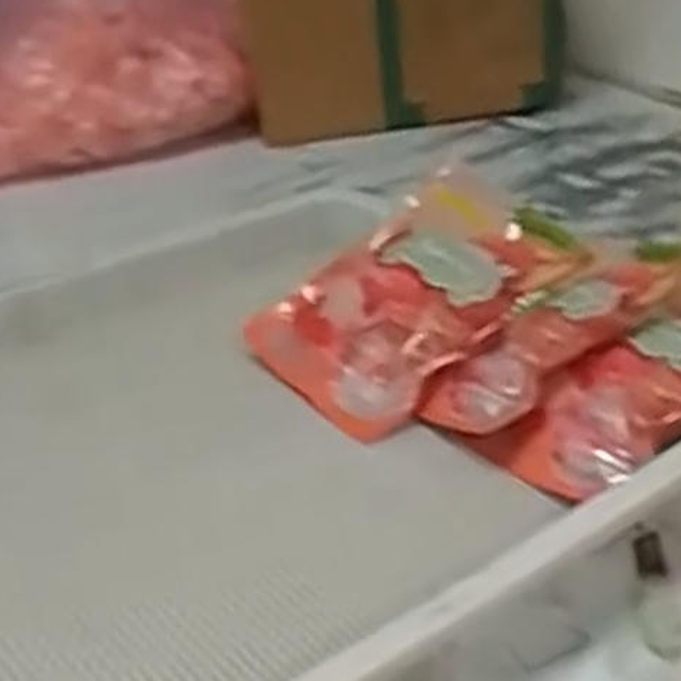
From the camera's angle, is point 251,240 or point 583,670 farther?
point 251,240

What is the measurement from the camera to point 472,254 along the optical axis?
0.813 m

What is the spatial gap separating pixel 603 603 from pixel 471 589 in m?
0.139

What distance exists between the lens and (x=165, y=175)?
129.5 cm

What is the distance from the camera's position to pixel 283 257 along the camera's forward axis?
3.292ft

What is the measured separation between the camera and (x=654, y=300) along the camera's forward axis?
0.773 meters

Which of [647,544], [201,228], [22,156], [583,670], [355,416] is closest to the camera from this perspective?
[583,670]

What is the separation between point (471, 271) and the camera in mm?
811

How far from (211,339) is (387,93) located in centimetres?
70.4

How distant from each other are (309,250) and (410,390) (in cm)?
26.5

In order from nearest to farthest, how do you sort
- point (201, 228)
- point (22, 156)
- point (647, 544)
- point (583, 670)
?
1. point (583, 670)
2. point (647, 544)
3. point (201, 228)
4. point (22, 156)

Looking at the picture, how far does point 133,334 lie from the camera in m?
0.926

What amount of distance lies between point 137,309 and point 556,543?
0.447m

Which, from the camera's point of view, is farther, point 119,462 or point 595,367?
point 119,462

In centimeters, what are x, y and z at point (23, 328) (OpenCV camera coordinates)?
(-23.9, -0.8, 89.9)

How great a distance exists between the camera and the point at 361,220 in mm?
998

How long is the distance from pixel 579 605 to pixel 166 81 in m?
0.821

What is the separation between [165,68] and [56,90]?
13.1 centimetres

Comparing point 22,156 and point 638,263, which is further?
point 22,156

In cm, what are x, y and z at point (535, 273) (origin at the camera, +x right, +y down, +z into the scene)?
(13.7, -4.7, 79.9)

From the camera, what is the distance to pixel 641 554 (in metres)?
0.688

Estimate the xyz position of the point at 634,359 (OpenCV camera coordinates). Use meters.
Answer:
(0.192, 0.012, 0.738)

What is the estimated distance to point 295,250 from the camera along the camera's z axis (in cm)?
99.8
